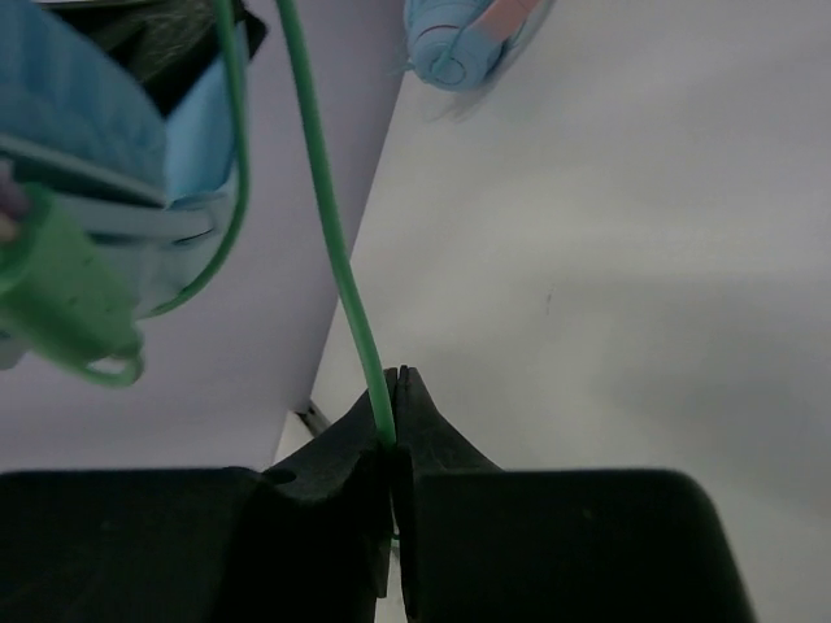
[INFO] forward gap from the gripper tips along the tool axis to the headphones at (457, 38): 37.0 cm
[INFO] lateral correction for the headphones at (457, 38): right
